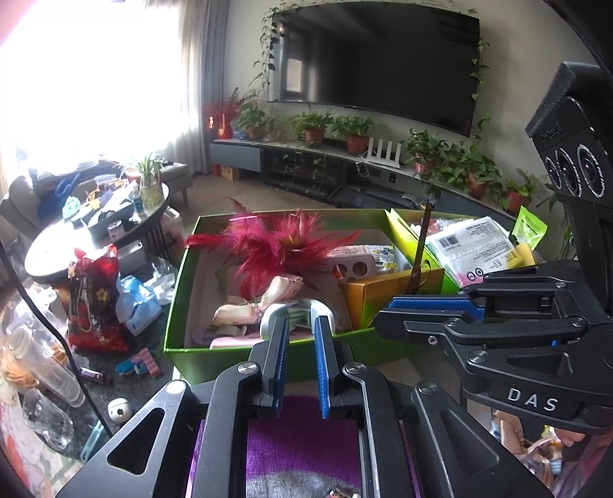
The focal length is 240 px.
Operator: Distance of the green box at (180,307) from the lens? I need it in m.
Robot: Roughly 0.185m
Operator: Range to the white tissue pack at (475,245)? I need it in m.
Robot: Roughly 0.237m
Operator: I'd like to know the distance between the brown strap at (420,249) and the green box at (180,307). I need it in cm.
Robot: Roughly 21.0cm
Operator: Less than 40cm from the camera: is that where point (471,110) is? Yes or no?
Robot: No
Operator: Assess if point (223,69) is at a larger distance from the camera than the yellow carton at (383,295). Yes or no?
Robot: Yes
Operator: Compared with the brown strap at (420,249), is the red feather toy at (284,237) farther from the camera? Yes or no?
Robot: Yes
